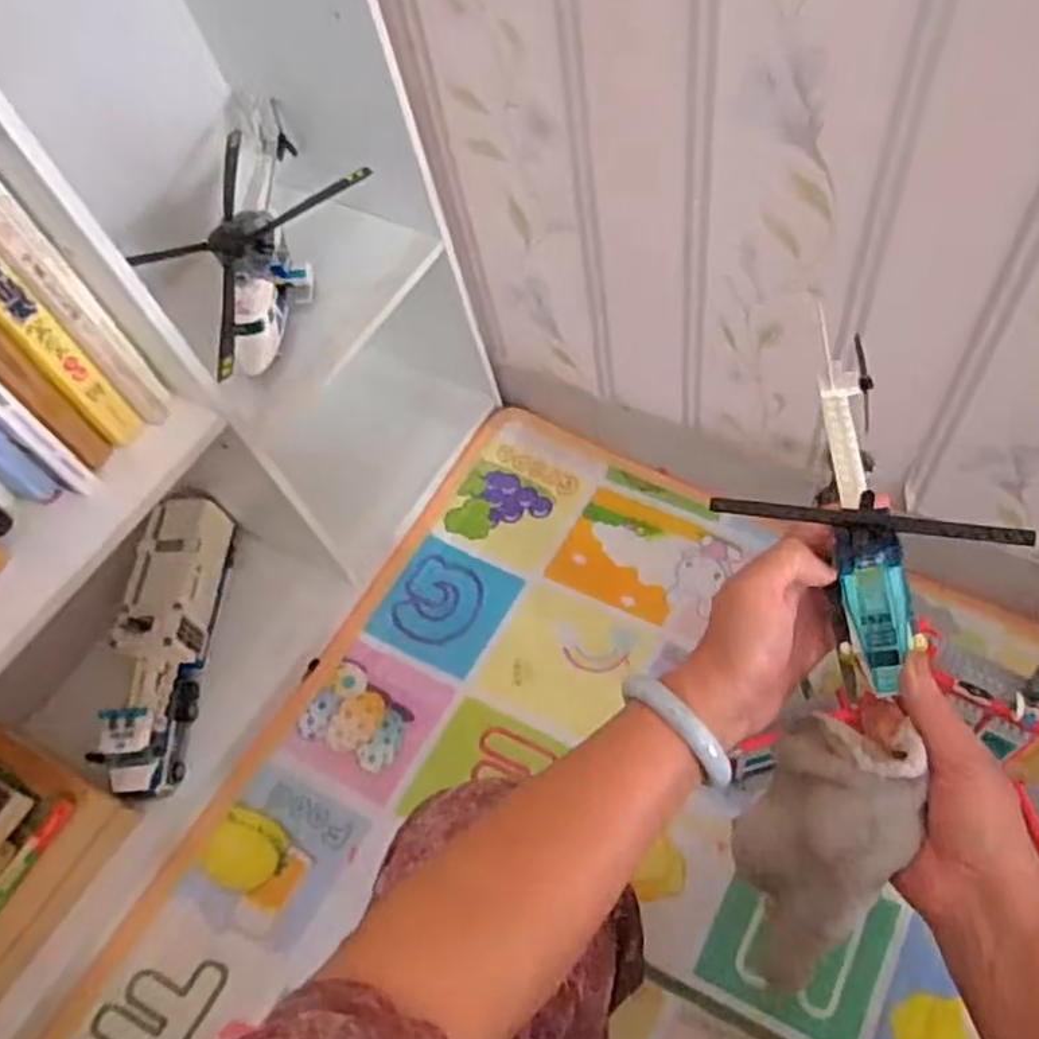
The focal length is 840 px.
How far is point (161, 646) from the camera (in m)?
0.879
